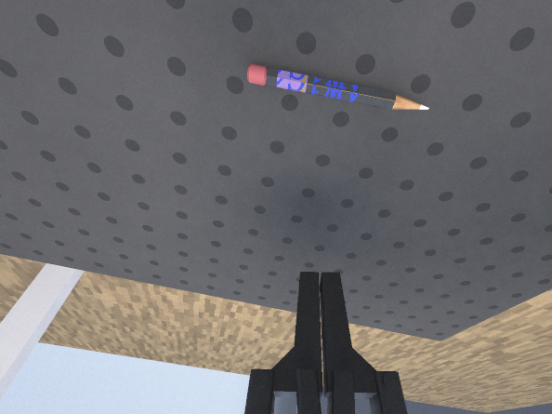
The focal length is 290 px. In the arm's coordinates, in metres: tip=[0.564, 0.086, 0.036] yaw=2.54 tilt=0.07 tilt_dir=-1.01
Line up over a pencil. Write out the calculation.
Pencil: pixel (329, 88)
Spot straight below the gripper: (323, 164)
Error right in the picture ≈ -0.001 m
Error up in the picture ≈ 0.049 m
Picture right, in the arm's axes = (cos(yaw), sin(yaw)) = (cos(2.54), sin(2.54)) = (-0.824, 0.566)
Picture up, in the arm's axes = (-sin(yaw), cos(yaw)) = (-0.566, -0.824)
Move = error right · picture right + error up · picture up = -0.001 · (-0.824, 0.566) + 0.049 · (-0.566, -0.824) = (-0.027, -0.041) m
Target = tip + move = (0.564, 0.086) + (-0.027, -0.041) = (0.537, 0.045) m
Length of the move = √((-0.027)² + (-0.041)²) = 0.049 m
Lined up to begin with (within 0.02 m)? 0.049 ≥ 0.02, so no
